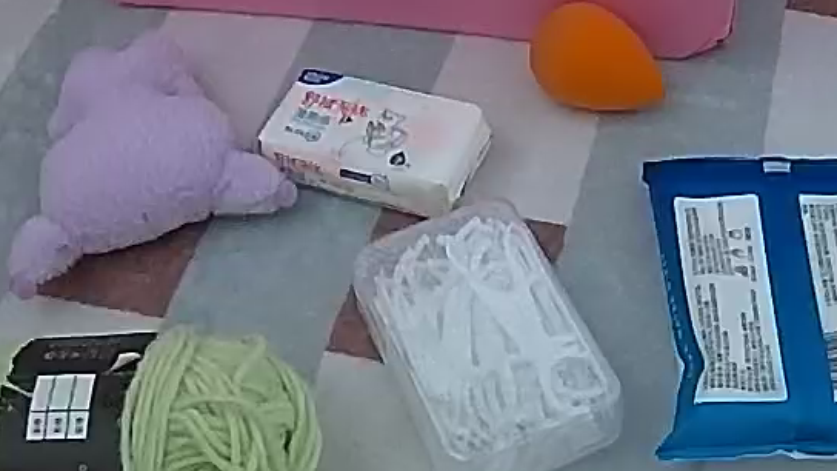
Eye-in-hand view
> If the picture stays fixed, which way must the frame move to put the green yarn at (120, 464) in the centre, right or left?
left
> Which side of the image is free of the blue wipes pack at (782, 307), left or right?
left
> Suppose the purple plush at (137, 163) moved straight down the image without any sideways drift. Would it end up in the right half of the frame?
no
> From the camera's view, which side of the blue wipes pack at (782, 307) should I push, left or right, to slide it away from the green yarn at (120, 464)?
left
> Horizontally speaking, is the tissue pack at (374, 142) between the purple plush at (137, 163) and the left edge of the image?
no
